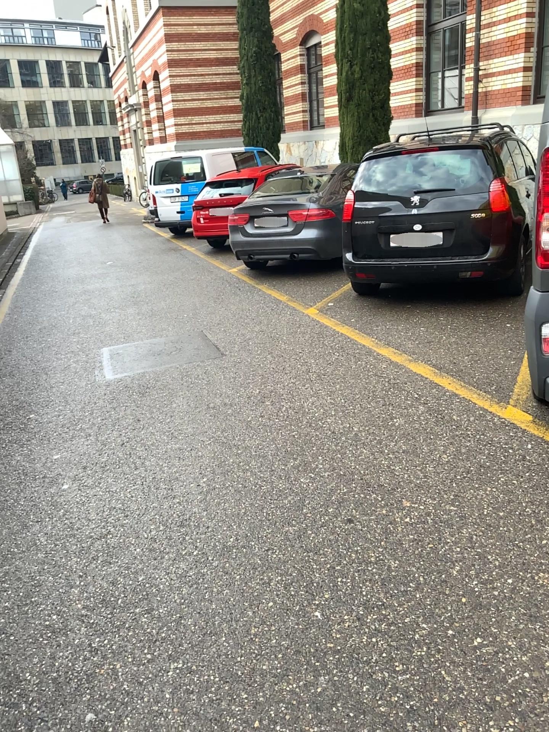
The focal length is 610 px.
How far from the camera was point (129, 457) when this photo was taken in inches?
139

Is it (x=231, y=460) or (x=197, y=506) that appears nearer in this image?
(x=197, y=506)

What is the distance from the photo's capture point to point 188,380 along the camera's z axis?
4.70 m

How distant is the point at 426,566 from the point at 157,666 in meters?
1.06

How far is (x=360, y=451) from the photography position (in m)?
3.32

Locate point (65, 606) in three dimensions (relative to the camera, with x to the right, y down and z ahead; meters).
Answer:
(-0.81, 0.96, 2.36)

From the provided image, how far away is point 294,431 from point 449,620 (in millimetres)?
1698

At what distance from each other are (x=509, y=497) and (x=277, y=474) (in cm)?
113

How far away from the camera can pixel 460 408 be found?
12.2 ft

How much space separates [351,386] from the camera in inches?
167

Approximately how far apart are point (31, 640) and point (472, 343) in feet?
12.3

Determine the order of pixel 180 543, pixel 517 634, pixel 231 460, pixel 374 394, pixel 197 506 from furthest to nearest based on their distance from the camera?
1. pixel 374 394
2. pixel 231 460
3. pixel 197 506
4. pixel 180 543
5. pixel 517 634

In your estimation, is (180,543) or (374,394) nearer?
(180,543)

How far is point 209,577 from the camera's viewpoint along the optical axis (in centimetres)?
243

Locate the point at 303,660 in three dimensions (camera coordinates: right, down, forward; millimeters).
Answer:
(97, 986, 1982)

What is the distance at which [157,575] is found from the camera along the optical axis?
2.48 m

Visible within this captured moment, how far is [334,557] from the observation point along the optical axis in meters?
2.48

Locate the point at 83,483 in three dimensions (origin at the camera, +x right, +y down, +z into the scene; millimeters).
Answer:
(-1034, 681, 3305)

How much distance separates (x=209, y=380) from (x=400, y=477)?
2026 millimetres

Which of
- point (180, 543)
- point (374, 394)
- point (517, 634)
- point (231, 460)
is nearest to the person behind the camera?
point (517, 634)

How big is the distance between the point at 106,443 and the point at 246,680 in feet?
6.96

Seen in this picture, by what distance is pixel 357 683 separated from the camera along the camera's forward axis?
6.18 feet
